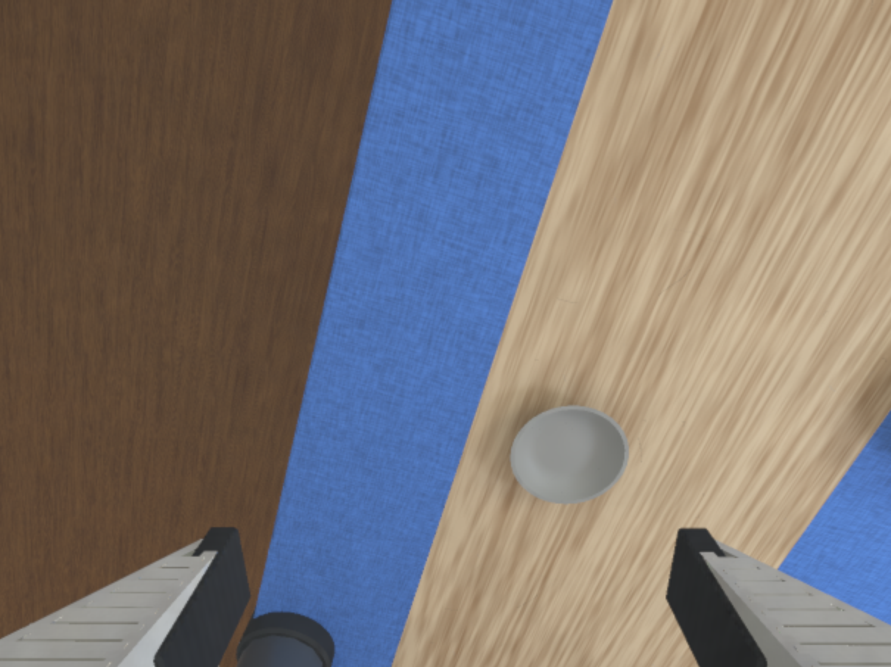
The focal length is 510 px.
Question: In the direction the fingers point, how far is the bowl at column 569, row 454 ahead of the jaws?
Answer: 0.262m from the fingertips.

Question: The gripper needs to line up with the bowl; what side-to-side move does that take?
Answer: From here, 0.088m to the right.

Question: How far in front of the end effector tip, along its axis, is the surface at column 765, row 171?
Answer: Approximately 0.253m.

